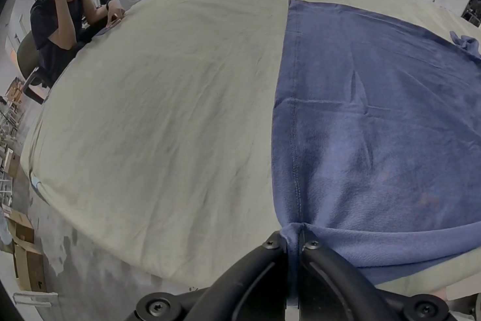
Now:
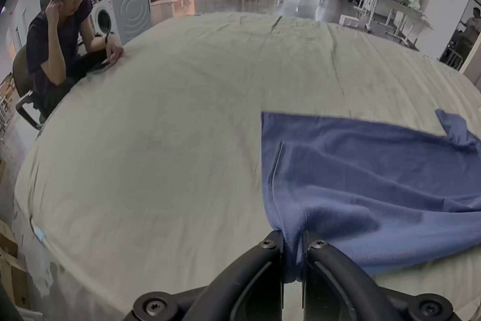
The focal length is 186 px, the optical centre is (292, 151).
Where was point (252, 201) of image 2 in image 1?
[254, 88]
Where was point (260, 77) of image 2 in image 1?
[267, 1]
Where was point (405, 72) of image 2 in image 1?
[421, 12]
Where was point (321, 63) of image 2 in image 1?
out of view
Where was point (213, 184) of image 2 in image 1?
[211, 76]
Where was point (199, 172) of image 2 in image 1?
[197, 69]
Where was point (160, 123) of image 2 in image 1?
[162, 43]
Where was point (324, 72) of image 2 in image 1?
out of view
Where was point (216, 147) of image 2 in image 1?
[218, 49]
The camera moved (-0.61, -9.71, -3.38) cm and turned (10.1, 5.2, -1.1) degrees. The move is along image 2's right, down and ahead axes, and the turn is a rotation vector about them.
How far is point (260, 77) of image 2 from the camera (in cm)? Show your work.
Match in image 1: (267, 1)
Lens distortion: too large to triangulate
Depth ≈ 38.8 cm
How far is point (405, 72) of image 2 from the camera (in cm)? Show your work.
Match in image 1: (421, 12)
Lens distortion: too large to triangulate
Depth ≈ 56.8 cm
